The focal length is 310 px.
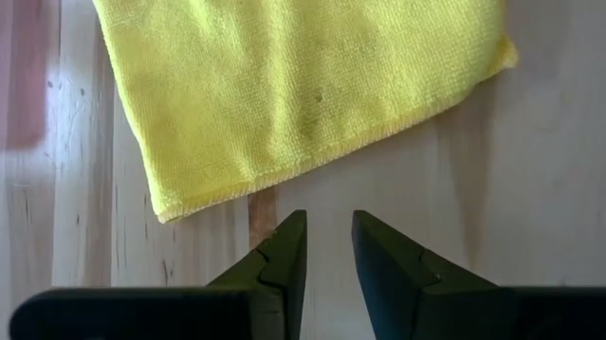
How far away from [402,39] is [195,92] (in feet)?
0.35

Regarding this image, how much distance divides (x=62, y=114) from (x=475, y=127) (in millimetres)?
238

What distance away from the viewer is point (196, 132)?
0.16m

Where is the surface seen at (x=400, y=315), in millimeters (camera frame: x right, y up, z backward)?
(22, -32, -67)

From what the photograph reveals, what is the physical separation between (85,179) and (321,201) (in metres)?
0.14

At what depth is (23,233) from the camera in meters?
0.19

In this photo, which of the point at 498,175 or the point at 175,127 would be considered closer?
the point at 498,175

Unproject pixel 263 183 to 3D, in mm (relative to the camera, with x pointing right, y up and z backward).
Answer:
(-19, -6, -148)

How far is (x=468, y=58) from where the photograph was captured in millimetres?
130

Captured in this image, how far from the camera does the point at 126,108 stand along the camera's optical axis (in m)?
0.17

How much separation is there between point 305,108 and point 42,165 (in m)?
0.17

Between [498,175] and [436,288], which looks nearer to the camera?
[436,288]

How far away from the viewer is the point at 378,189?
0.469 feet

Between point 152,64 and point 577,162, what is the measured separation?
0.681ft

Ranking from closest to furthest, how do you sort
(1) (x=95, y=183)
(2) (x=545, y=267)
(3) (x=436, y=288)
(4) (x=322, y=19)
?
(3) (x=436, y=288), (2) (x=545, y=267), (4) (x=322, y=19), (1) (x=95, y=183)

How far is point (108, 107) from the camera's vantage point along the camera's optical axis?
0.610 feet

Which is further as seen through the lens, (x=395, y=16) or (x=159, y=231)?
(x=159, y=231)

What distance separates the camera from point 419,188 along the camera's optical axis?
0.455 feet

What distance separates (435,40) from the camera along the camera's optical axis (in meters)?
0.14

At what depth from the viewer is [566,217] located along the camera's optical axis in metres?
0.12

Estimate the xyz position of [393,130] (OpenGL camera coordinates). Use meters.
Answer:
(0.041, 0.018, -0.138)

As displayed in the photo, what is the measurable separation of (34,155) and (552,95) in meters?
0.29

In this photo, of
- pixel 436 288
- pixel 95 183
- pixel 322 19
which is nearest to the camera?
pixel 436 288
